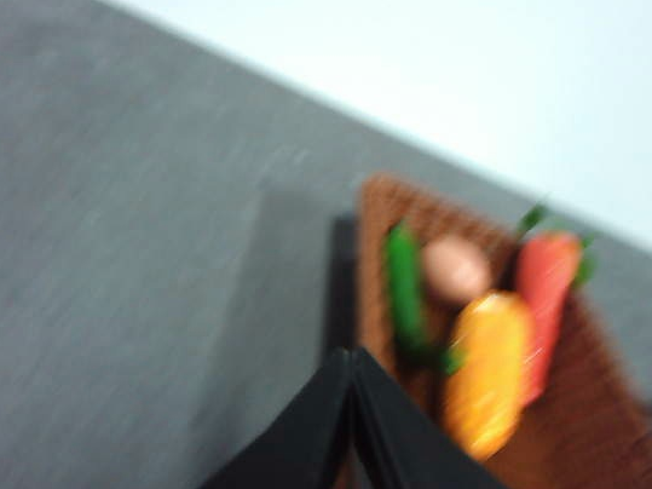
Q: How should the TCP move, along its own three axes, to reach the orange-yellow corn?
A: Right 7.0 cm, down 11.6 cm, forward 14.3 cm
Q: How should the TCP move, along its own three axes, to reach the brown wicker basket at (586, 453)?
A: Right 14.2 cm, down 17.4 cm, forward 16.3 cm
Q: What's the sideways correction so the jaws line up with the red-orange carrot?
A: Right 15.5 cm
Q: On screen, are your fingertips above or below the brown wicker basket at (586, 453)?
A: Above
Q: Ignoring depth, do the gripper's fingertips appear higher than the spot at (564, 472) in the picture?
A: Yes
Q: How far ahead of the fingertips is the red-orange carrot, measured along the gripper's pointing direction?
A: About 29.2 cm
